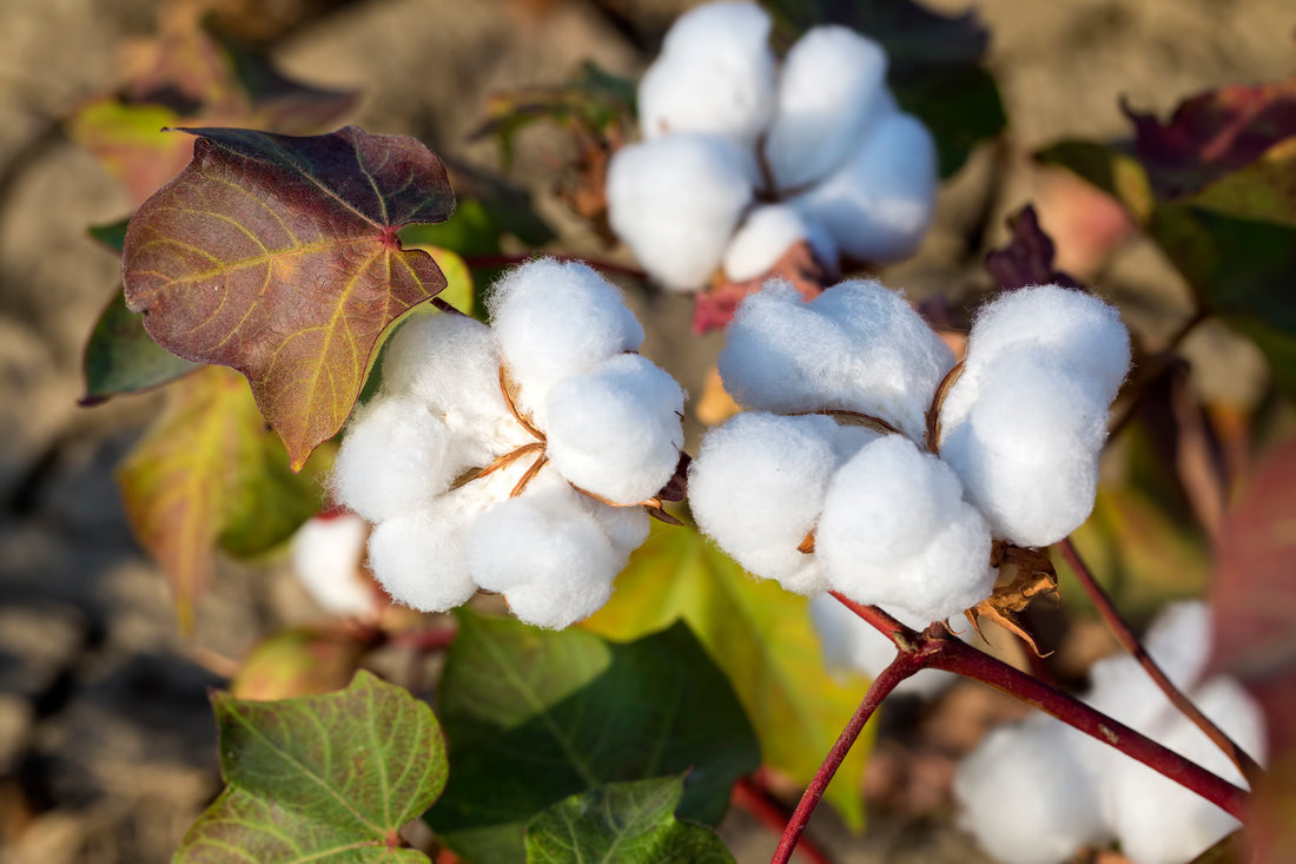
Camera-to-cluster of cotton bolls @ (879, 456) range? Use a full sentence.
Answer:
Measured from the camera, the cluster of cotton bolls @ (879, 456) is 272 millimeters away.
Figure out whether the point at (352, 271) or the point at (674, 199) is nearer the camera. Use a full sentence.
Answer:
Comparing the point at (674, 199) with the point at (352, 271), the nearer to the camera is the point at (352, 271).
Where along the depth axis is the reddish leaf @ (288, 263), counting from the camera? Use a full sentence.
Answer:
The distance from the camera to the reddish leaf @ (288, 263) is 305 millimeters.
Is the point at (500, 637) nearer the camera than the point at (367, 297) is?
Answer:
No
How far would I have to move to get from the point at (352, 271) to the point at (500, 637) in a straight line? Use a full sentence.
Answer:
The point at (352, 271) and the point at (500, 637) are 122 millimeters apart.
